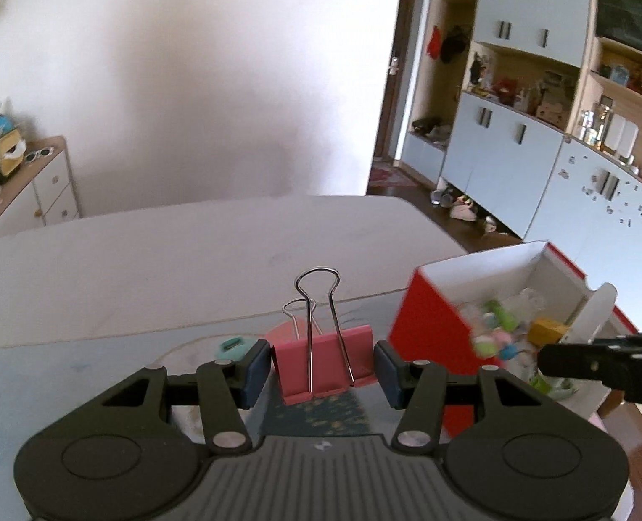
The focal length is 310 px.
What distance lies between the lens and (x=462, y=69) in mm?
2223

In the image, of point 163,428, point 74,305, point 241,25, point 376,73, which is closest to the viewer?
point 163,428

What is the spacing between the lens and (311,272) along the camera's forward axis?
1.466 ft

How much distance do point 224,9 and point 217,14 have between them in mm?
30

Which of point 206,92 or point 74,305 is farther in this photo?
point 206,92

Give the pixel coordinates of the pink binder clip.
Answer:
[326,364]

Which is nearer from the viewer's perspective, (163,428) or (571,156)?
(163,428)

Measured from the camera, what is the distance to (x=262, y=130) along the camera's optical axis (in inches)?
44.05

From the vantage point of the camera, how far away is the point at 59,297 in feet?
1.120

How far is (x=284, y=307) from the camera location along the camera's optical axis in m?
0.381

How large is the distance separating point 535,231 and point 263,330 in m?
2.004

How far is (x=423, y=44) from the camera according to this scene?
2313mm

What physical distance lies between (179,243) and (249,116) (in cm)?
79.1

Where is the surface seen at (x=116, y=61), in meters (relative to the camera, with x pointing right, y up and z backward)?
(-0.715, 0.712, -0.759)

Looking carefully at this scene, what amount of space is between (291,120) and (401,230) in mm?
780

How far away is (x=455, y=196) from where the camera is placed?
7.955 feet

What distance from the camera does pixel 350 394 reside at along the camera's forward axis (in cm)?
30.2

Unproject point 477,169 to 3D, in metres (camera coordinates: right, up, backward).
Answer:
(1.181, 0.694, -2.101)
